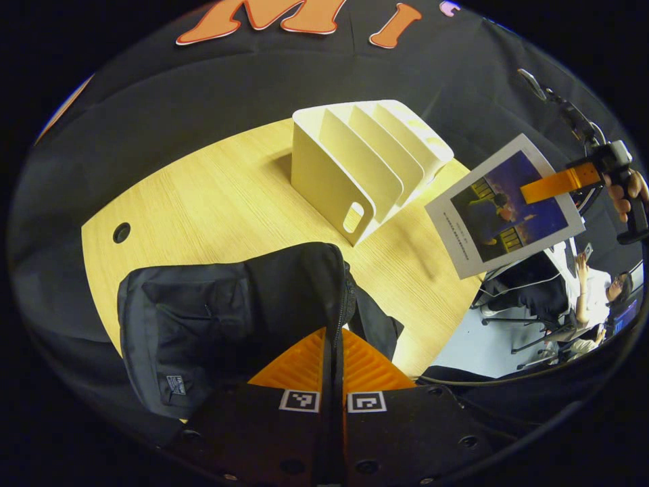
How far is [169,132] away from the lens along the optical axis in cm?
36.2

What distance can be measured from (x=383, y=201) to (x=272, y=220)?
229 mm

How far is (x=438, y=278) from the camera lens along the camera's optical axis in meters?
0.429

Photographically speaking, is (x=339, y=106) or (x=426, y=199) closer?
(x=339, y=106)

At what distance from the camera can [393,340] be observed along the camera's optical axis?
33.7cm

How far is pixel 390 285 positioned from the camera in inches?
15.80

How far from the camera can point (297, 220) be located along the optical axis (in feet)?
1.447

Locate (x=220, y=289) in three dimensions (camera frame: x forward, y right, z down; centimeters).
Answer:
(31.5, -17.0, 8.3)

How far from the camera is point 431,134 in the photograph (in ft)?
1.527

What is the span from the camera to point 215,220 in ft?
1.337

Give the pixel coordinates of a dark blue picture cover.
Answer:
(504, 206)

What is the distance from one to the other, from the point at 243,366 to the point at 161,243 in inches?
12.56

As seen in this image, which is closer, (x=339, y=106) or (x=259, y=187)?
(x=339, y=106)

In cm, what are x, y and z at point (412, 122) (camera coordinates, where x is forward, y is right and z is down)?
(46.8, 23.4, -37.8)

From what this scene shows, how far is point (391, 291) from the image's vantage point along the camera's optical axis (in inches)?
15.55

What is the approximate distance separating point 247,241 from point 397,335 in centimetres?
34.7

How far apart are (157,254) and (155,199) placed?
180 mm

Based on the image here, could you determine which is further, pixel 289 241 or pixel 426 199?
pixel 426 199
